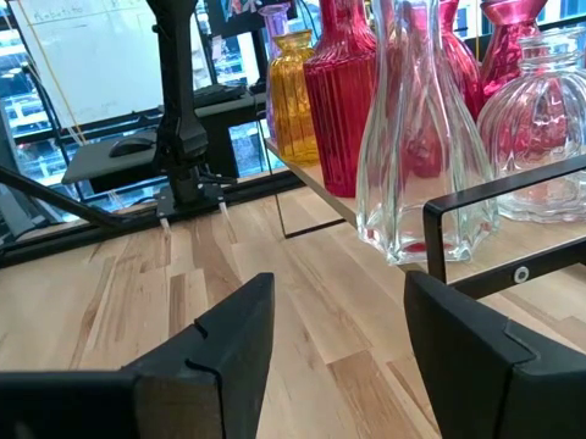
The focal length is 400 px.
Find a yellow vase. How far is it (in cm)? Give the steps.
Position in the image: (298, 148)
Edges: (289, 34), (296, 164)
Size in the image = sqrt((296 - 289)^2 + (164 - 34)^2) = 130 px
Real size: about 11.2 cm
Depth = focal length * real size / size in the image = 400 * 11.2 / 130 = 34.5 cm
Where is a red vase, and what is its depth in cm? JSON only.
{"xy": [341, 65], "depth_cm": 23.4}
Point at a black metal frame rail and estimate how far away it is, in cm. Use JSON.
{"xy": [580, 250], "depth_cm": 16.7}
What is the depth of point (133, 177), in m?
1.065
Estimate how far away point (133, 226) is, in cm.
72.3
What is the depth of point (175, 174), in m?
0.716
